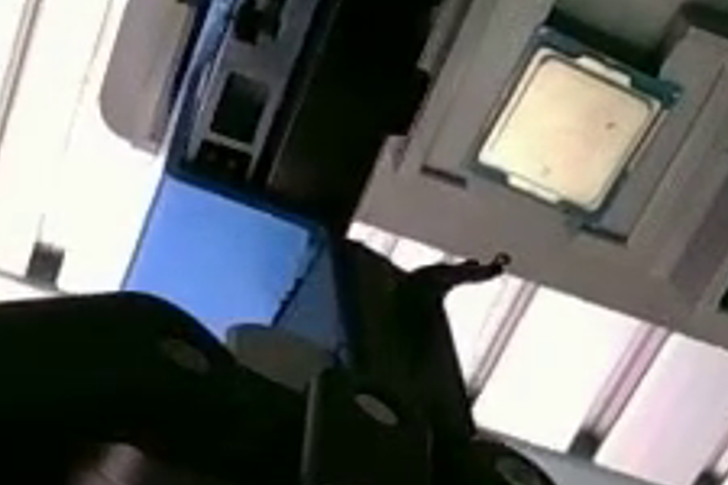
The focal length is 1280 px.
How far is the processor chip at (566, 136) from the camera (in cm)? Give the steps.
Real size: about 3.3 cm
Endpoints: (535, 194), (606, 64)
Size in the image = sqrt((606 - 535)^2 + (194 - 64)^2) = 148 px
Depth = focal length * real size / size in the image = 1280 * 3.3 / 148 = 28.5 cm
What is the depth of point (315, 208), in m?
0.158
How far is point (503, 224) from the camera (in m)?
0.316
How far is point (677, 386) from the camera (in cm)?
35.1
